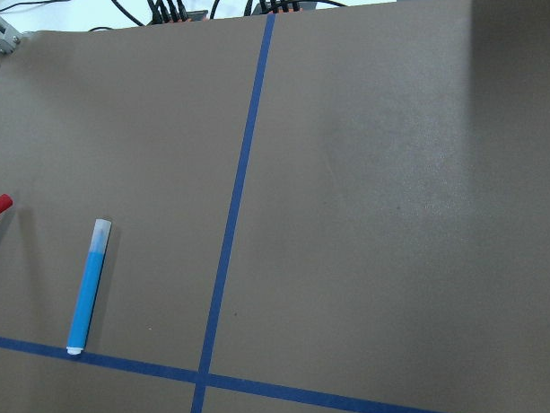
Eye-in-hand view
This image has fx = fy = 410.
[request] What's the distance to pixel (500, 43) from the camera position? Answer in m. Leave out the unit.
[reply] 0.399
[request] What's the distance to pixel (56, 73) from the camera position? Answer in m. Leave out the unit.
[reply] 0.549
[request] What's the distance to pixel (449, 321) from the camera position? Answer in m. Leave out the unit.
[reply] 0.328
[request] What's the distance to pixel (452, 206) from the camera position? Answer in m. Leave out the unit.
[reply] 0.358
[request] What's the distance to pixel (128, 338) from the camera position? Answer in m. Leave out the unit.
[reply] 0.393
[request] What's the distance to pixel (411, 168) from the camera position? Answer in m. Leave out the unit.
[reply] 0.379
